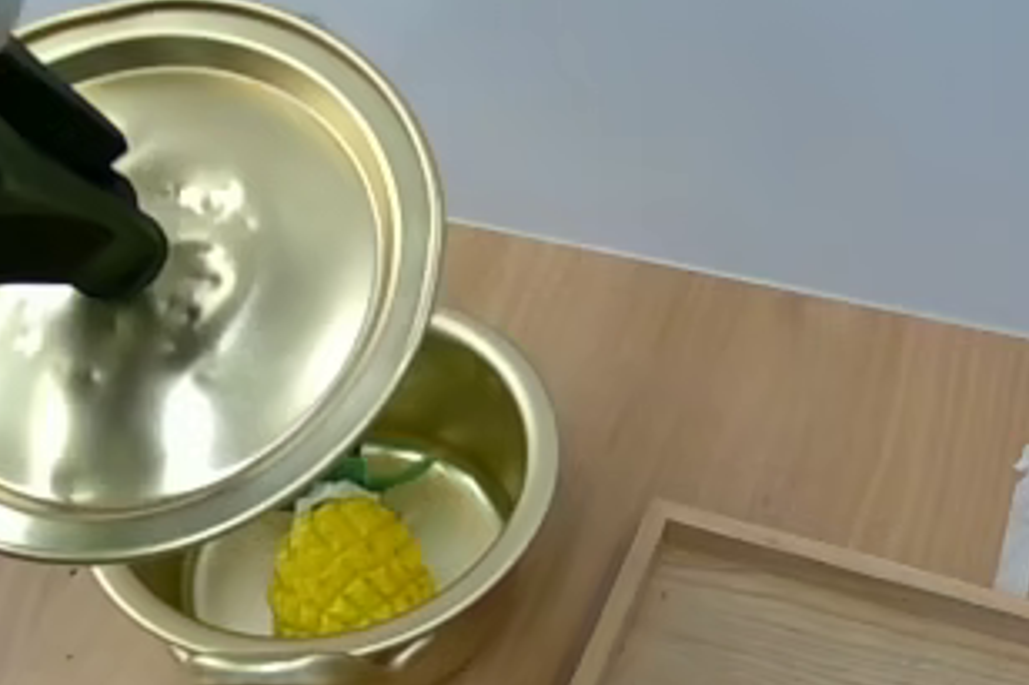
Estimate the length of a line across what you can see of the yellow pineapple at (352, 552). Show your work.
Real span ≈ 5.1 cm
Opposite edges: (268, 580), (411, 533)
Span in the image = √((411 − 268)² + (580 − 533)²) = 151 px
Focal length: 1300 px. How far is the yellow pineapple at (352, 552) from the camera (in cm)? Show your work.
Distance from the camera = focal length × real span / span in the image = 1300 × 5.1 / 151 = 43.9 cm
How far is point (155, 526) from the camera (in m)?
0.322
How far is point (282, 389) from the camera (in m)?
0.337
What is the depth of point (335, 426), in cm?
32.6
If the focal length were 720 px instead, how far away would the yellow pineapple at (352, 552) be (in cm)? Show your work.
Distance from the camera = focal length × real span / span in the image = 720 × 5.1 / 151 = 24.3 cm
